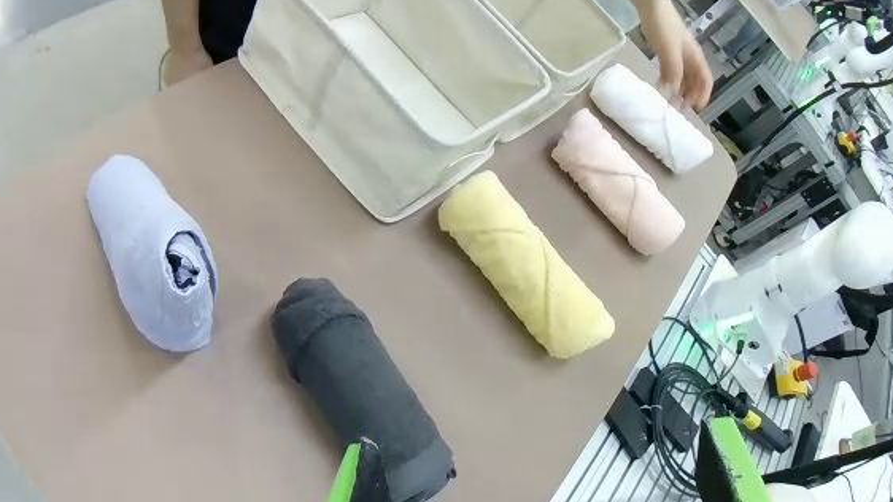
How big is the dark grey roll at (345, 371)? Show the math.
Actual size ≈ 20.9 cm
Opposite edges: (290, 284), (427, 498)
Apparent size = √((427 − 290)² + (498 − 284)²) = 254 px
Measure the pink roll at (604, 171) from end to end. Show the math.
Actual size ≈ 21.2 cm
Opposite edges: (566, 128), (670, 244)
Apparent size = √((670 − 566)² + (244 − 128)²) = 156 px
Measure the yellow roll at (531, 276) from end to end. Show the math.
Actual size ≈ 21.3 cm
Opposite edges: (458, 189), (589, 346)
Apparent size = √((589 − 458)² + (346 − 189)²) = 204 px
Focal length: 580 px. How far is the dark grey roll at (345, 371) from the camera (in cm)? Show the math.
Depth = focal length × actual size ÷ apparent size = 580 × 20.9 ÷ 254 = 47.7 cm
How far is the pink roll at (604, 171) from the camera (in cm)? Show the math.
Depth = focal length × actual size ÷ apparent size = 580 × 21.2 ÷ 156 = 78.8 cm
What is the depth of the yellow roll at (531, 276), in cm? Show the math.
Depth = focal length × actual size ÷ apparent size = 580 × 21.3 ÷ 204 = 60.6 cm
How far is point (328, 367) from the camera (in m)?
0.441
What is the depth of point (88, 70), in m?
1.331
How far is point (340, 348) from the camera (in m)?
0.446
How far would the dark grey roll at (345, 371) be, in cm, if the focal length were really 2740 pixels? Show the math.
Depth = focal length × actual size ÷ apparent size = 2740 × 20.9 ÷ 254 = 225.5 cm
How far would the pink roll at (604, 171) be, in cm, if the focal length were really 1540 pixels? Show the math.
Depth = focal length × actual size ÷ apparent size = 1540 × 21.2 ÷ 156 = 209.3 cm
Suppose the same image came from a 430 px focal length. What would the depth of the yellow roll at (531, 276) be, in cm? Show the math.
Depth = focal length × actual size ÷ apparent size = 430 × 21.3 ÷ 204 = 44.9 cm
